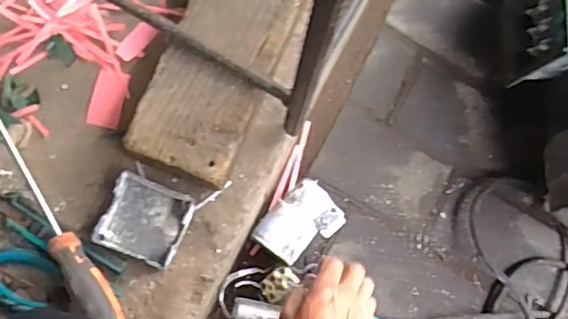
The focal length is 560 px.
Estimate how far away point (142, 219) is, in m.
0.522
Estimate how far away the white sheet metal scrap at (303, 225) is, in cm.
70.1
